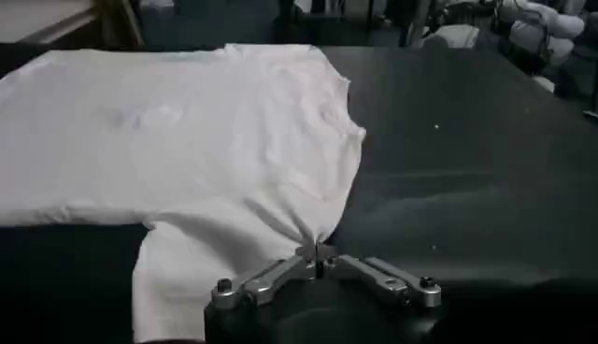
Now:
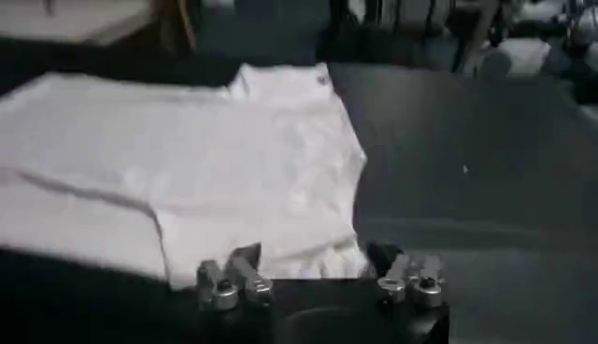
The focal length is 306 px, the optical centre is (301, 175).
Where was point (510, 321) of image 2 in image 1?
[488, 219]
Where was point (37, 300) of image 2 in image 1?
[25, 269]
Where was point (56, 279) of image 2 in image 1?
[41, 248]
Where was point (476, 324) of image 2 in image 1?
[462, 225]
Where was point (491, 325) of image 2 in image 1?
[474, 224]
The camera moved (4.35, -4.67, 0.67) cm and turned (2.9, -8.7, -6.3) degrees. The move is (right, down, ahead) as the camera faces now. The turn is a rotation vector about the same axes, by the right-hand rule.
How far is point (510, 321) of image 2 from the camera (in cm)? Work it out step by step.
Match in image 1: (488, 219)
Lens distortion: small
Corrected for the turn = (488, 219) rotated by (-2.9, 8.7, 6.3) degrees = (554, 267)
Disparity in y = 267 - 321 = -54 px
Pixels from centre = 267 - 175 = 92 px
Depth = (focal length * move down - pixels from centre * move ahead) / disparity = (306 * (-4.67) - 92 * 0.67) / (-54) = (-1429.02 - 61.64) / (-54) = -1490.66 / (-54) = 27.6 cm
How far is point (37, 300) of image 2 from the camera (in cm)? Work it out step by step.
Match in image 1: (25, 269)
Lens distortion: small
Corrected for the turn = (25, 269) rotated by (-2.9, 8.7, 6.3) degrees = (89, 249)
Disparity in x = 89 - 37 = 52 px
Pixels from centre = 89 - 301 = -212 px
Depth = (focal length * move right - pixels from centre * move ahead) / disparity = (306 * 4.35 - (-212) * 0.67) / 52 = (1331.1 - (-142.04)) / 52 = 1473.14 / 52 = 28.3 cm
